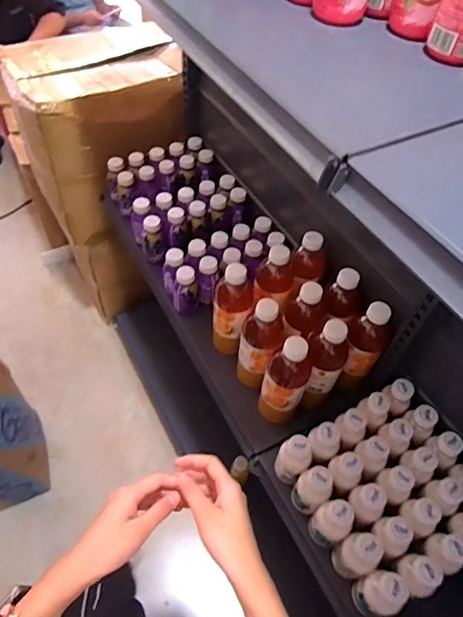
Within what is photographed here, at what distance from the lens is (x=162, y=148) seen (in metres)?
1.305

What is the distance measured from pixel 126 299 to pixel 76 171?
2.210ft

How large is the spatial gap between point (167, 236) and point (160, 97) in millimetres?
422

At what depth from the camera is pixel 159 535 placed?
1416mm

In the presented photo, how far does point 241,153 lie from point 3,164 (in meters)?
1.894

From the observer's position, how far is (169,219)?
111.2cm

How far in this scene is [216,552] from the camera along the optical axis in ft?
1.438

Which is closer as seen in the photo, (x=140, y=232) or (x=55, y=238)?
(x=140, y=232)

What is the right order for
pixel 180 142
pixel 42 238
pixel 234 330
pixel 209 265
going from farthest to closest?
pixel 42 238 → pixel 180 142 → pixel 209 265 → pixel 234 330

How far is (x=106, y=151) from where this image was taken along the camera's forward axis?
1.274 m

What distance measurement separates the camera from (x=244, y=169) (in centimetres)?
124.4

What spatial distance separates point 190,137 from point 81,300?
1013 millimetres

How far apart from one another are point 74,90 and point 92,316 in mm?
1011

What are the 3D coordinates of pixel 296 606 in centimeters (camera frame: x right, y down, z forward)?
(17.2, 79.2, 118.6)

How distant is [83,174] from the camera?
1.317 metres

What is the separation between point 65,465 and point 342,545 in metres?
1.199

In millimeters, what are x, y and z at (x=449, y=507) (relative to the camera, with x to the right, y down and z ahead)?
(376, 345, 771)

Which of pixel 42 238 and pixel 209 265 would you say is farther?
pixel 42 238

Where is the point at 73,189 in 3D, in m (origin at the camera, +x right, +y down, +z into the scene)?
(-0.482, -0.362, 1.356)

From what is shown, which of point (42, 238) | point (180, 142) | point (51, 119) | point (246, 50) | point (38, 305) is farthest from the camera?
point (42, 238)

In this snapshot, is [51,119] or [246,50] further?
[51,119]

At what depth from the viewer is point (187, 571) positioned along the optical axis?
1361 mm

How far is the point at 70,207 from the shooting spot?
4.603 feet
